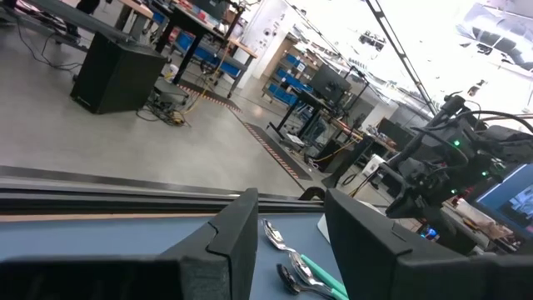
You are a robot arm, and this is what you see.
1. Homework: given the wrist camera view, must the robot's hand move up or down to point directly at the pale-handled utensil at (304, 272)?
down
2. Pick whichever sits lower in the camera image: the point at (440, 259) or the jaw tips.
The point at (440, 259).
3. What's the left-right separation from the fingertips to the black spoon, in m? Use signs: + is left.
-0.024
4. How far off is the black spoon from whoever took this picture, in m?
0.352
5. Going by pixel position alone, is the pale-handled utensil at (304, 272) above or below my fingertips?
Below.
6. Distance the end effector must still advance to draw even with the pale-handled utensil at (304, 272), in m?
0.215
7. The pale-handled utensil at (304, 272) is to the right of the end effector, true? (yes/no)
Yes.
